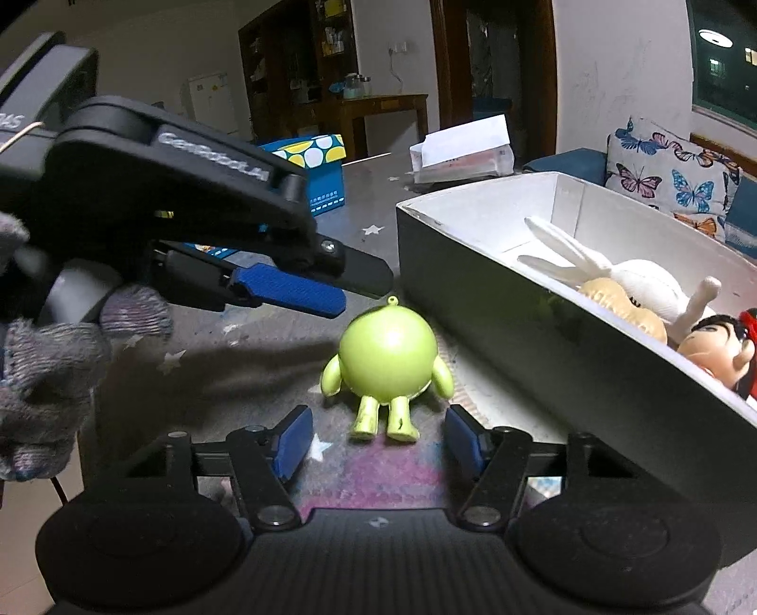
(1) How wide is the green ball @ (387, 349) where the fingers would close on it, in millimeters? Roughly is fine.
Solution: Around 48 millimetres
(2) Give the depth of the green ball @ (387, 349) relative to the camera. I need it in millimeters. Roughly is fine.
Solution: Around 154 millimetres
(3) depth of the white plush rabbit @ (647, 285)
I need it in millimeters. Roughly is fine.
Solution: Around 170 millimetres
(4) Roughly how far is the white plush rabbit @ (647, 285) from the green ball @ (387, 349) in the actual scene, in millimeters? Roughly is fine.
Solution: Around 168 millimetres
